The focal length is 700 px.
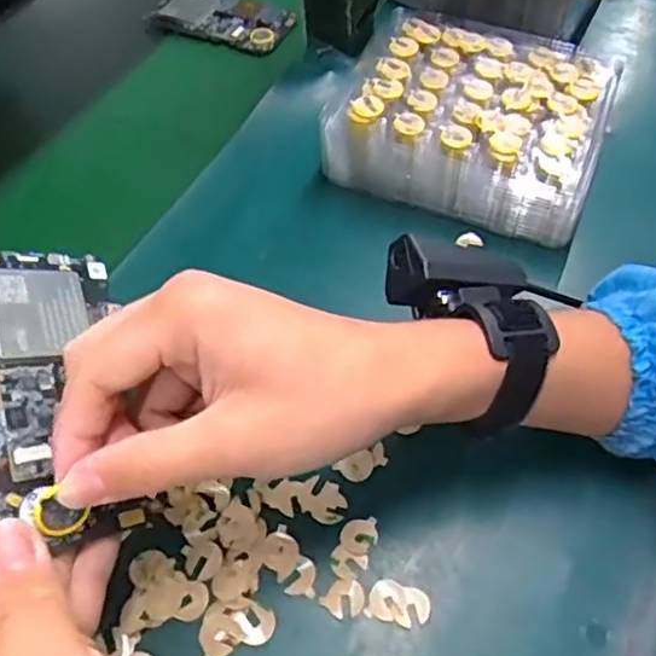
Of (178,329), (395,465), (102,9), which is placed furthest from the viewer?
(102,9)

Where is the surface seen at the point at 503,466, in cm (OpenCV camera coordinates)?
(9.1, 7.2, 36.0)

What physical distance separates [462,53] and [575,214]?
0.148m

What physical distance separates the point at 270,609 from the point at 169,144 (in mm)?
374

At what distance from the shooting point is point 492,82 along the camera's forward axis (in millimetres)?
453

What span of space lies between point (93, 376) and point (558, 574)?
9.20 inches

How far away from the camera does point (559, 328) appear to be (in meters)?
0.307

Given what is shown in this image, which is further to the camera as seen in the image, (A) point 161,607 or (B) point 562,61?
(B) point 562,61

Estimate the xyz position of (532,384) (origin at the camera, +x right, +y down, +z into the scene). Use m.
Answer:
(0.087, 0.024, 0.293)

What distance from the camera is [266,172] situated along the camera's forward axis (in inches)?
19.21

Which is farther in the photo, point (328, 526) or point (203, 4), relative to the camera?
point (203, 4)

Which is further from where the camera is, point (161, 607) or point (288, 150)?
point (288, 150)

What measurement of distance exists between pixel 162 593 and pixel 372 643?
0.325 ft

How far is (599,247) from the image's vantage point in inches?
41.09

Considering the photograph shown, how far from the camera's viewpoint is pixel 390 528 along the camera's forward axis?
0.349 m

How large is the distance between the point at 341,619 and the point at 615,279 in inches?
8.31

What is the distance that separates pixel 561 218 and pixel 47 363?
0.295 meters

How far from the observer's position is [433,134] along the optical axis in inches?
16.91

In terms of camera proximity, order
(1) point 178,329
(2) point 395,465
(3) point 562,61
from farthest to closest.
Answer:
(3) point 562,61 → (2) point 395,465 → (1) point 178,329

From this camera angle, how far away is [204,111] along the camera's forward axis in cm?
56.3

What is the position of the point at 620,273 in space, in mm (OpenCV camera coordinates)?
(149, -28, 343)

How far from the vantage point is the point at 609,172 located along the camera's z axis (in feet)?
3.014

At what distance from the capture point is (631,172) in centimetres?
91.7
